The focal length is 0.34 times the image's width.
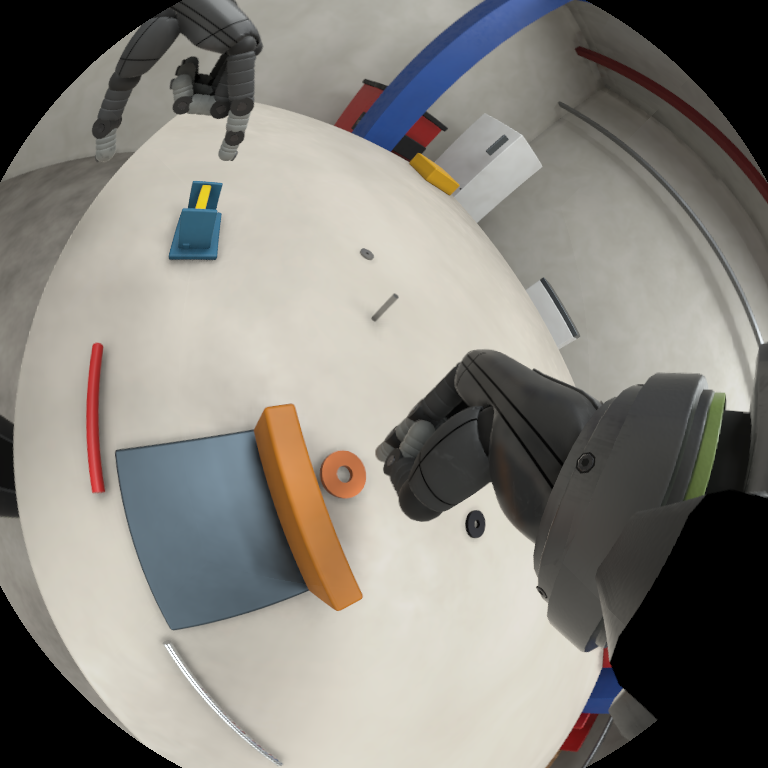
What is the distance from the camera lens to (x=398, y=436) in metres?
0.14

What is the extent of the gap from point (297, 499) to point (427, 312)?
37.1 cm

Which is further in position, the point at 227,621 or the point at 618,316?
the point at 618,316

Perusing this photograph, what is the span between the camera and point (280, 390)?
0.23 meters

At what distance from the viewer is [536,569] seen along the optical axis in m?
0.04

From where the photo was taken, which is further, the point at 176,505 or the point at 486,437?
the point at 176,505

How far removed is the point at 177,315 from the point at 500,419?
26.8 cm

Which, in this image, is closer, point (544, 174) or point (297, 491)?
point (297, 491)

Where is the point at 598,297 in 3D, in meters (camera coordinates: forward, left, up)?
(2.158, -2.445, 0.986)

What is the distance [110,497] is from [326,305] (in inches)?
11.76

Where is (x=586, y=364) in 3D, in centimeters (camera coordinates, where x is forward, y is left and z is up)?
(238.8, -234.3, 22.6)

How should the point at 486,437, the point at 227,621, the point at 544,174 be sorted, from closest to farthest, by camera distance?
the point at 486,437, the point at 227,621, the point at 544,174

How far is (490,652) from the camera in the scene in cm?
20.5

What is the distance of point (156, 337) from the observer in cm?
16.8

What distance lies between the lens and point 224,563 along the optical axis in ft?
0.43

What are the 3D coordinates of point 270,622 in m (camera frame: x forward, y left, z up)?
(0.129, 0.088, -0.185)

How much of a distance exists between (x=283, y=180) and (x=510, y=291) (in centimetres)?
86.7

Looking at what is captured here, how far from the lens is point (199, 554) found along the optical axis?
123mm

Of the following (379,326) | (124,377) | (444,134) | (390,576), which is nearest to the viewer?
(124,377)

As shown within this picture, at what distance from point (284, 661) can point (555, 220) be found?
3.89 m

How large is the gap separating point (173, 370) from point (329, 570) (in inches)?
7.69

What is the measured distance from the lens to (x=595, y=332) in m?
2.26

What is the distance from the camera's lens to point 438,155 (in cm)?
238.9
